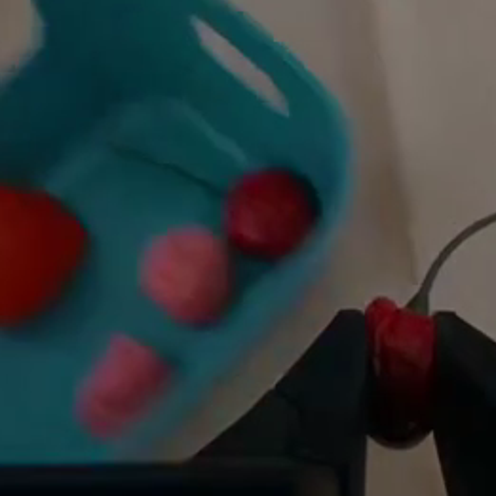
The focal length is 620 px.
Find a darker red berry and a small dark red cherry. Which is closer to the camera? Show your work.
Darker red berry: pixel (272, 208), depth ~ 16.6 cm
Small dark red cherry: pixel (396, 352), depth ~ 9.2 cm
Compare the depths: 9.2 < 16.6
Closer to the camera: small dark red cherry
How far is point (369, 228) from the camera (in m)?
0.185
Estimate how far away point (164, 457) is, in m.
0.167
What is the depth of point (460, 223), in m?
0.185
